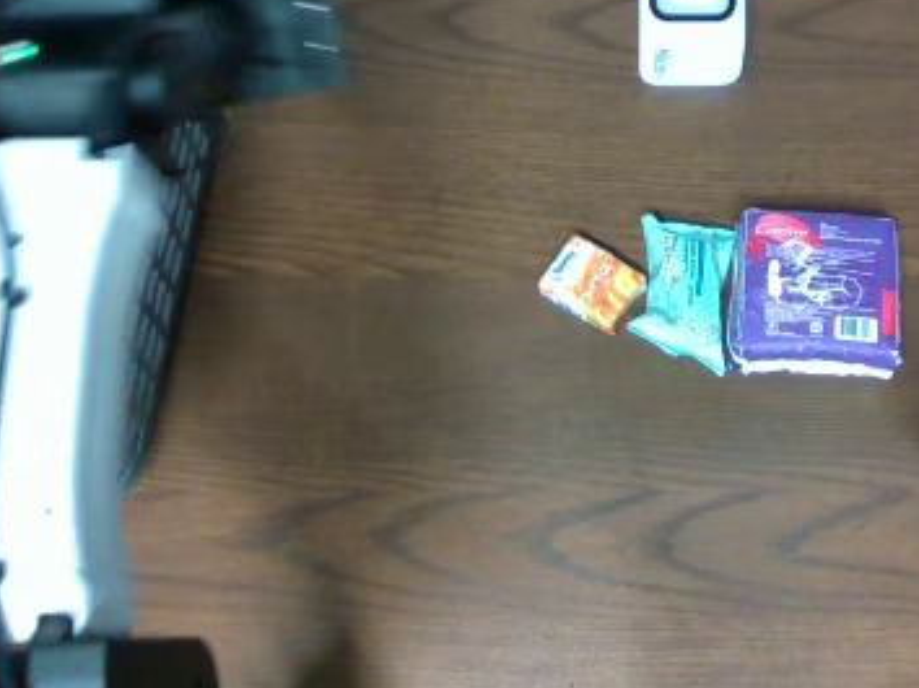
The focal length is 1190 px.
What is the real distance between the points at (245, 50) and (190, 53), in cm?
9.8
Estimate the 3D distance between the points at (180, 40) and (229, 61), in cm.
9.0
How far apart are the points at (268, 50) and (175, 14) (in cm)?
8.1
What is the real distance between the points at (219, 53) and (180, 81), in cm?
8.3
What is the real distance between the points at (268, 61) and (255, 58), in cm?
0.7
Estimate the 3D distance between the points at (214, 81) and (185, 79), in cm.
7.4
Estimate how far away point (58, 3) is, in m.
0.500
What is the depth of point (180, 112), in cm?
49.7
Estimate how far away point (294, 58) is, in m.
0.626
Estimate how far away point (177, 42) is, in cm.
49.5
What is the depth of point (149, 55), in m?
0.466
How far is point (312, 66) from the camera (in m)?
0.635
